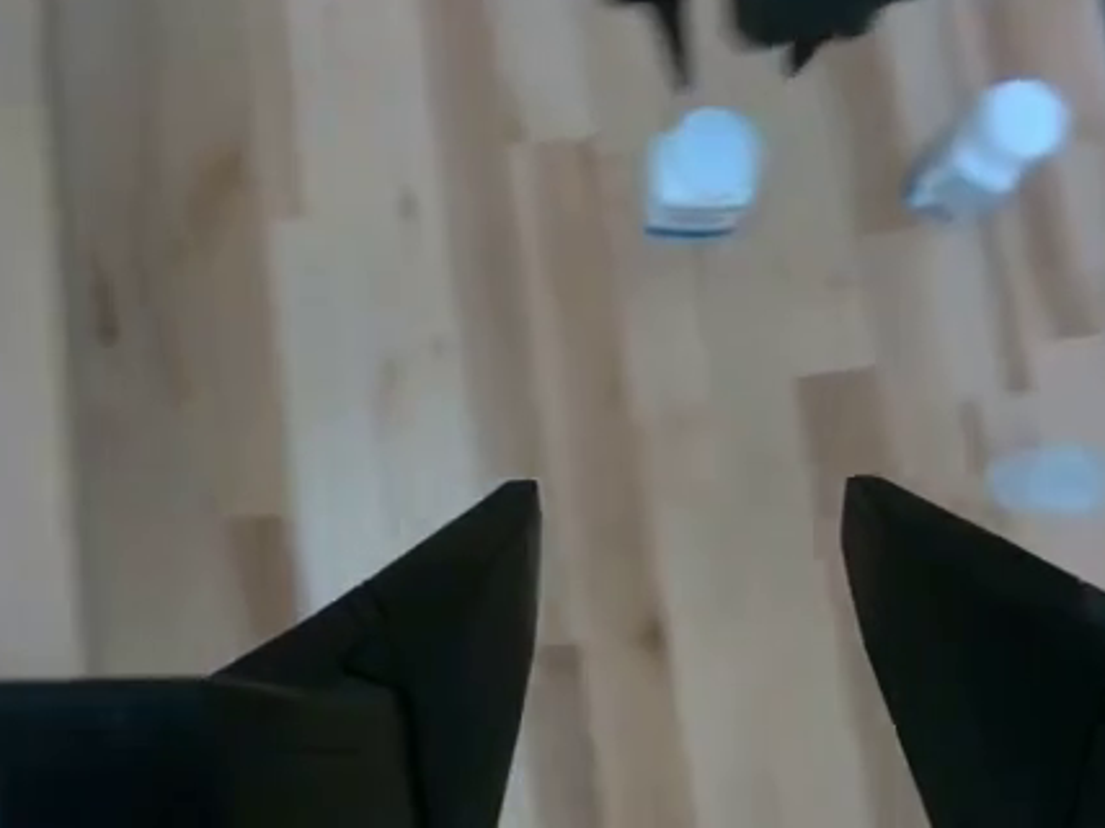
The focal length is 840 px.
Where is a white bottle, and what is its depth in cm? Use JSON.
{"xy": [1015, 130], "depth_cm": 38.9}
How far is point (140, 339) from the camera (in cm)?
41.8
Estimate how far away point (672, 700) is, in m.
0.42
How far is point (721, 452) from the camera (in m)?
0.44
